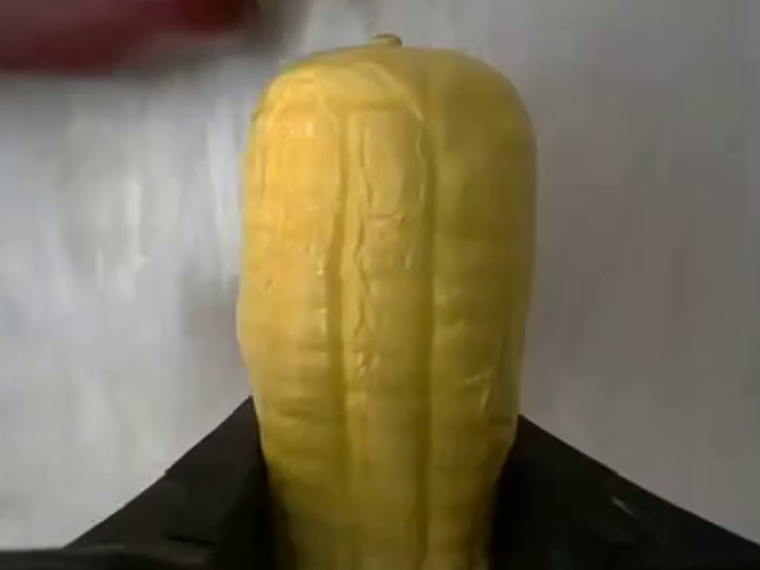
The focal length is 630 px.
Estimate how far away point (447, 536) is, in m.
0.075
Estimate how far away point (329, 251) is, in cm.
6.6
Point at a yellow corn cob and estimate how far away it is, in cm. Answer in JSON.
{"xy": [389, 156], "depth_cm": 6.3}
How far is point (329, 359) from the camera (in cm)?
6.9
